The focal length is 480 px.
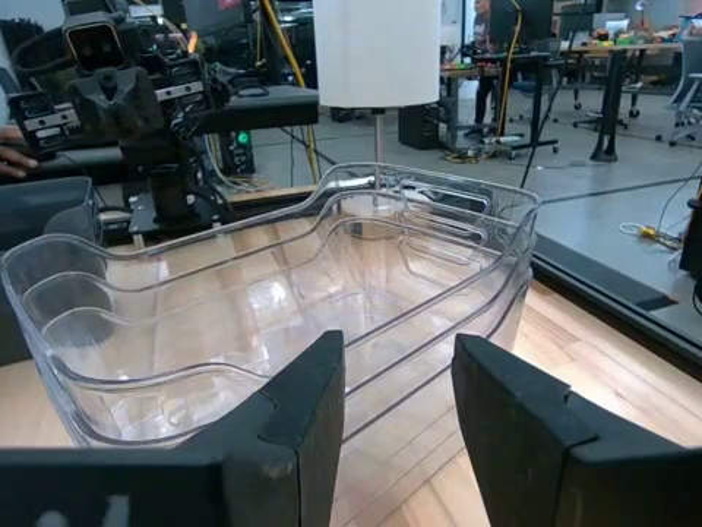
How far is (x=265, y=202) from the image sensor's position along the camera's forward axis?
0.78m

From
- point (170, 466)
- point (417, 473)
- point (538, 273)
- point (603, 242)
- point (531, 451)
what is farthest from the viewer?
point (603, 242)

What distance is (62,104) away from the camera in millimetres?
472

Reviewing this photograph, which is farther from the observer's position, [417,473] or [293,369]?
[417,473]

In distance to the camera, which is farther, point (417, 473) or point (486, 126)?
point (486, 126)

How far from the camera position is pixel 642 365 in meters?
0.36

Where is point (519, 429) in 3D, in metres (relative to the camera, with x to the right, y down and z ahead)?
(0.026, 0.026, 0.072)

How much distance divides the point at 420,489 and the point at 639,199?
3.38 meters

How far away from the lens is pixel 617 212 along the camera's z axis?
2.85 metres

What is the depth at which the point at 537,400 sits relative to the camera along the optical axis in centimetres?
7.0

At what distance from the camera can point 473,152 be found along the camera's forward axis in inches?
158.41

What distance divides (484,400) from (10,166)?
2.319ft

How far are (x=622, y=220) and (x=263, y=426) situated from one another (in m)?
3.14

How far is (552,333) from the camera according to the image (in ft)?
1.34

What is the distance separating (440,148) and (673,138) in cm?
202.1

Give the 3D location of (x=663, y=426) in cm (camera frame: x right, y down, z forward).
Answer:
(20.7, 10.8, 30.4)

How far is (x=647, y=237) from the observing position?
2.49m
